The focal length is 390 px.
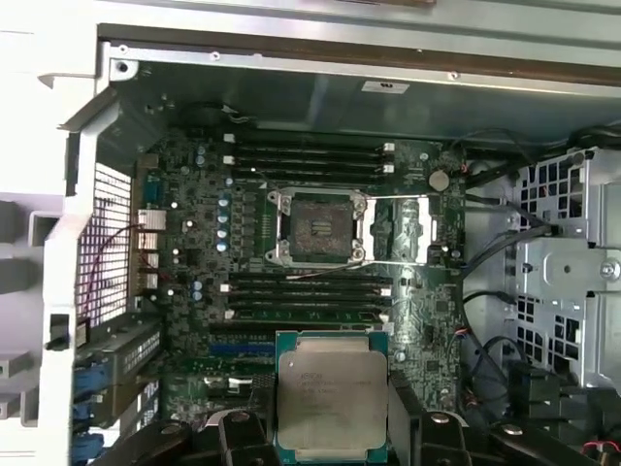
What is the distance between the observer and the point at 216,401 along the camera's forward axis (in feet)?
1.17

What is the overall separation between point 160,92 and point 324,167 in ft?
0.52

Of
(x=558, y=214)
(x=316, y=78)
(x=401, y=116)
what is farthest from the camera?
(x=558, y=214)

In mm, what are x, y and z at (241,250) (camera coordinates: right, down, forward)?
(-62, 13, 355)

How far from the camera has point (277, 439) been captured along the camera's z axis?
150 mm

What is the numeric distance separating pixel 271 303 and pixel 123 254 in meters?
0.13

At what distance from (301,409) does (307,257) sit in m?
0.22

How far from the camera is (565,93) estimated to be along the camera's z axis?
0.764 ft

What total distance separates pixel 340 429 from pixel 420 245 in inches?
8.43

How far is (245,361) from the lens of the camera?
1.097 feet

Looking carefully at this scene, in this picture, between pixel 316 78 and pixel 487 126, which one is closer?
pixel 316 78

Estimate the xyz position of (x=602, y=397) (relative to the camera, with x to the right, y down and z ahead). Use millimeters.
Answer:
(232, 127, 302)

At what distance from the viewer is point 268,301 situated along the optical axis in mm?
360

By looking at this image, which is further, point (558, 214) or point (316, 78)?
point (558, 214)

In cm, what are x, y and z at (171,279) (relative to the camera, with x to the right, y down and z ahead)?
(-12.5, 3.8, 35.0)

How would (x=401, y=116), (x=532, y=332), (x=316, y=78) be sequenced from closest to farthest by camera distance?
(x=316, y=78) → (x=401, y=116) → (x=532, y=332)

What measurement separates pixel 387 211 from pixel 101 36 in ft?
0.87

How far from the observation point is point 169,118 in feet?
1.07

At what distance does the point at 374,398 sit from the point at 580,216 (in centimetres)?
27.0

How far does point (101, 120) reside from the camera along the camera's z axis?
0.723 ft

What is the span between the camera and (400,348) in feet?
1.22

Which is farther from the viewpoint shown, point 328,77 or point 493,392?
point 493,392

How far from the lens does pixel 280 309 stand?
36.1cm
